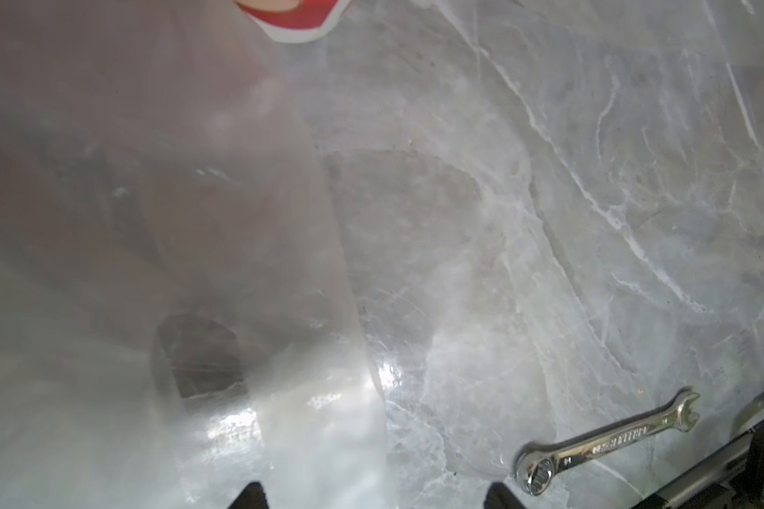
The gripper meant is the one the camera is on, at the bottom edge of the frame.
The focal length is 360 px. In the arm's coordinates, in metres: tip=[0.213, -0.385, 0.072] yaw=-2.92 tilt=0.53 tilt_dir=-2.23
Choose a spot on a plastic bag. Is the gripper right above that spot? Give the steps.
Plastic bag: pixel (100, 205)
Where the gripper would land: (315, 414)
Gap right in the picture ~ -0.067 m
Gap up in the picture ~ 0.077 m
Picture right, in the arm's axes = (cos(yaw), sin(yaw)) = (cos(-2.92), sin(-2.92)) = (-0.976, -0.220)
Picture up, in the arm's axes = (-sin(yaw), cos(yaw)) = (0.220, -0.976)
Move = gap right * picture right + gap up * picture up = -0.067 * (-0.976, -0.220) + 0.077 * (0.220, -0.976) = (0.082, -0.060) m
Goal = tip + move = (0.213, -0.385) + (0.082, -0.060) = (0.295, -0.445) m
Length of the move = sqrt(0.082**2 + (-0.060)**2) = 0.102 m
Lined up (within 0.02 m)? 0.102 >= 0.02, so no
